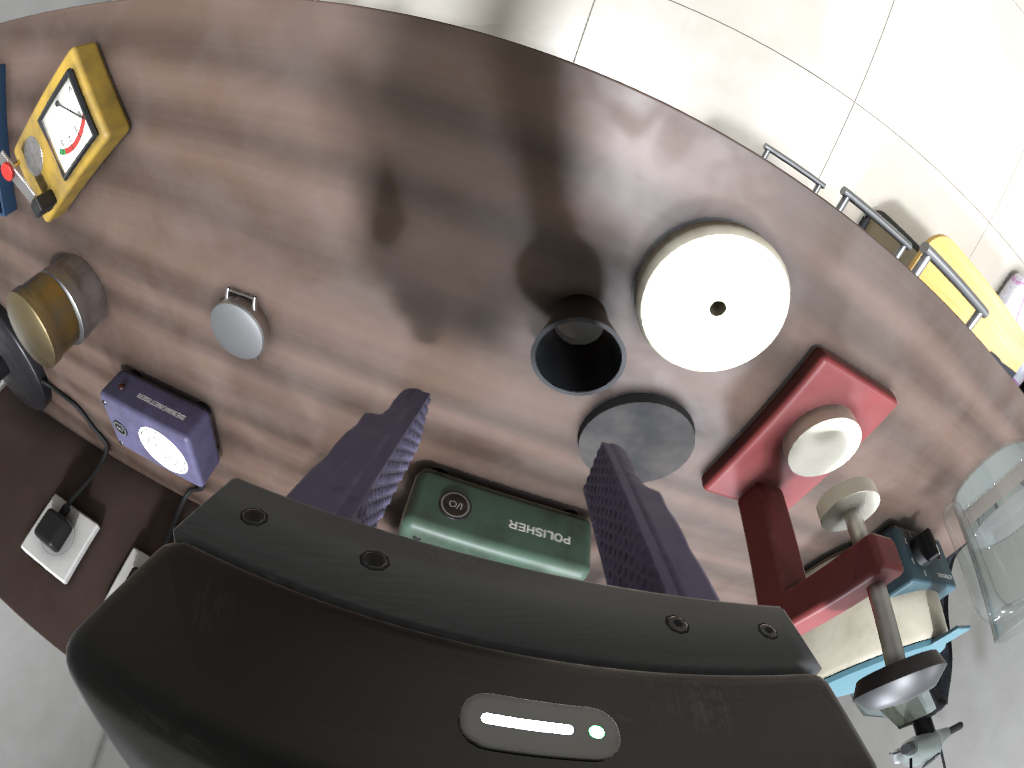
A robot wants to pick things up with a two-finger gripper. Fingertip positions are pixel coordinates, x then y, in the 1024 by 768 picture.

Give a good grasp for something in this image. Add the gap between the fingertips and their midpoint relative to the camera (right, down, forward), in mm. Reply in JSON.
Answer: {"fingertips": [[209, 283], [277, 358]], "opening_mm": 65, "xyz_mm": [-166, -39, 248]}

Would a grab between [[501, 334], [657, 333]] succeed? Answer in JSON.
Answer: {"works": true}

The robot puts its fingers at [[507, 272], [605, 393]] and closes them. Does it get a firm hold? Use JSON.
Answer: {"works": true}

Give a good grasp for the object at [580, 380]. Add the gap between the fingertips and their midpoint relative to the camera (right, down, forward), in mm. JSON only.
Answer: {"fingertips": [[513, 325], [644, 328]], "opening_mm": 63, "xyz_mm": [32, -27, 216]}

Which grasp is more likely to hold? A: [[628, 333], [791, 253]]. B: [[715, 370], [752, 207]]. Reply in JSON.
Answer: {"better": "B", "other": "blocked"}

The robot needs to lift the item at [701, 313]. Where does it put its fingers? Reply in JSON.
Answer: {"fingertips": [[676, 369], [687, 202]]}

